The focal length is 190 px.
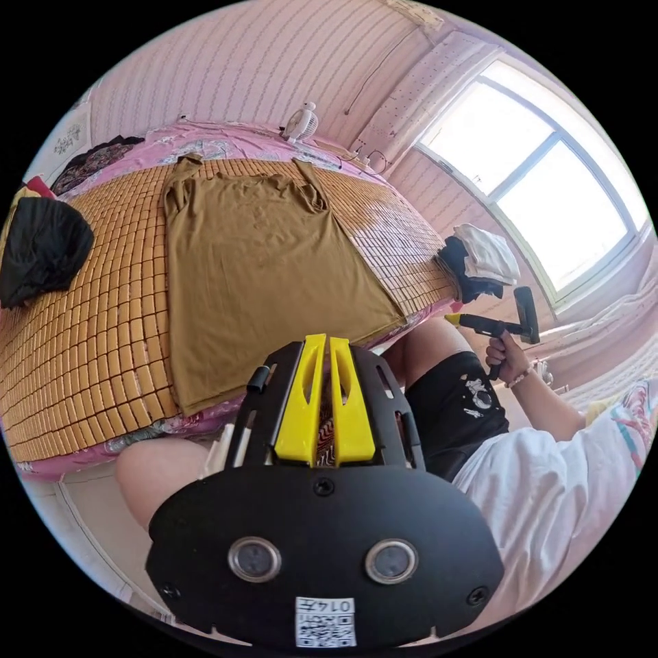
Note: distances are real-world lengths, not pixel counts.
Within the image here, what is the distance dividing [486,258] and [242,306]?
2.670 ft

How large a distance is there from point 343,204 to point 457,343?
61.6cm

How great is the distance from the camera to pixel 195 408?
0.672ft

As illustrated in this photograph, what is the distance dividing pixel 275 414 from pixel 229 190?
0.629 meters

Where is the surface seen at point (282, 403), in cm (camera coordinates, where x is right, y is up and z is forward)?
(-2.1, -2.8, 7.5)

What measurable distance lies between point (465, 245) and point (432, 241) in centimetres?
31.7

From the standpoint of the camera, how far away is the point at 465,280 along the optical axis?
0.668 meters

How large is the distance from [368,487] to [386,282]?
517 millimetres

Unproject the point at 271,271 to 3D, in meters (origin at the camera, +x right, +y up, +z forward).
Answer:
(-0.120, 0.124, 0.355)

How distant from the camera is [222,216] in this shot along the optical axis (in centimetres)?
36.5

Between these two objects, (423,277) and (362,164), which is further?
(362,164)

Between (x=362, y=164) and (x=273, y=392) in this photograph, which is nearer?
(x=273, y=392)

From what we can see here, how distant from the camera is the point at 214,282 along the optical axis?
0.294m

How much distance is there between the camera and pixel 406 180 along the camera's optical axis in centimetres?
142.1

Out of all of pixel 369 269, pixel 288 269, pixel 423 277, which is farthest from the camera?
pixel 423 277

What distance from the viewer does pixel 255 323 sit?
0.974 ft

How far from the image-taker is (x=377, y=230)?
63.5 cm

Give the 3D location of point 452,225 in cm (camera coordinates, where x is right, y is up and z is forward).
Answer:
(104.9, 96.1, 134.0)

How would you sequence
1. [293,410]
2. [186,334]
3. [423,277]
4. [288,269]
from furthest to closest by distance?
[423,277] > [288,269] > [186,334] > [293,410]

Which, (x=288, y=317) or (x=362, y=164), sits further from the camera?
(x=362, y=164)

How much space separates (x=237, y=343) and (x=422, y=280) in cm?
60.3

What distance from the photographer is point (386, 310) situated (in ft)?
1.485

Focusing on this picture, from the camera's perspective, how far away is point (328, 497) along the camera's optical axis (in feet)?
0.140
